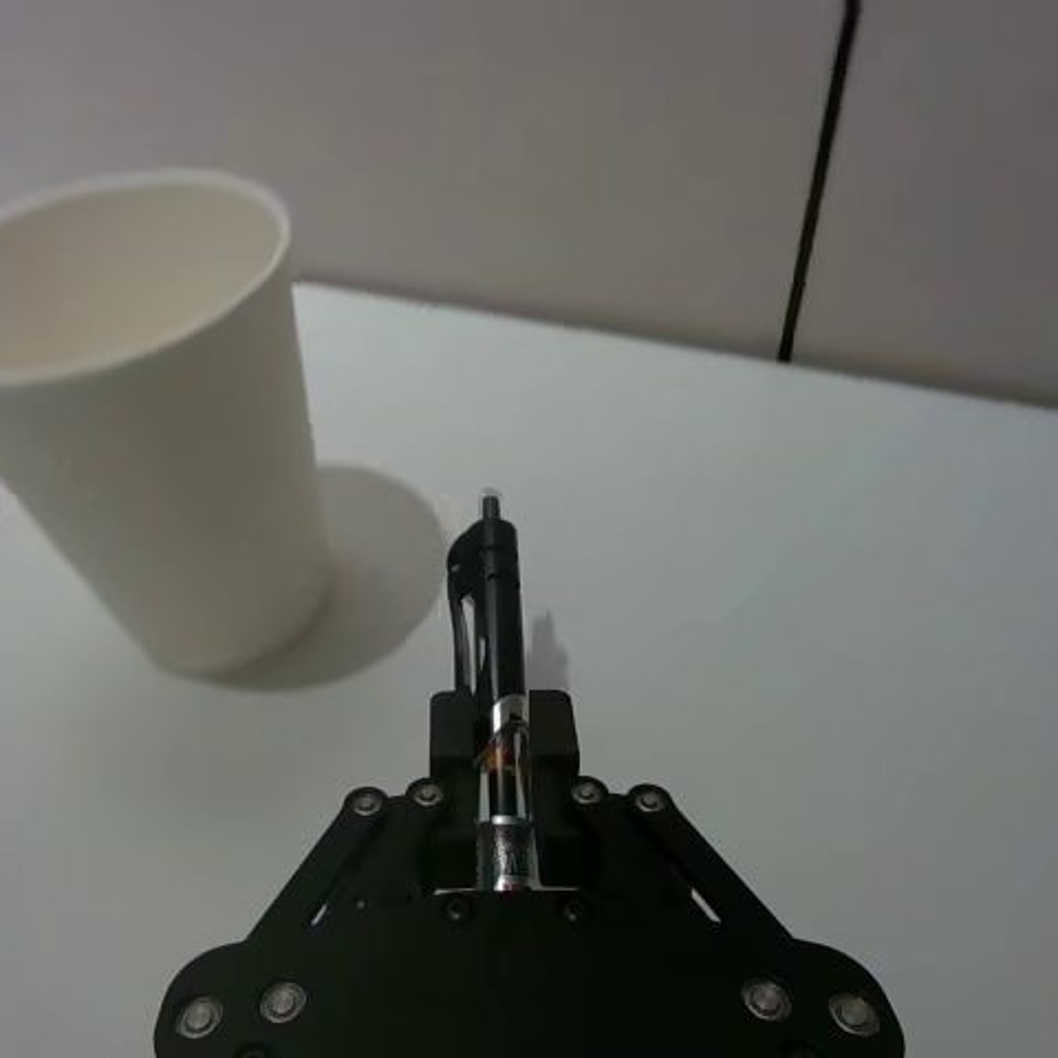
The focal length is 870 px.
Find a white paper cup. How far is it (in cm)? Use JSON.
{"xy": [100, 331], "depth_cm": 23.1}
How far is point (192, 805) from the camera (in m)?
0.22
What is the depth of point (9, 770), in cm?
23.4
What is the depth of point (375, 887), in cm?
13.6
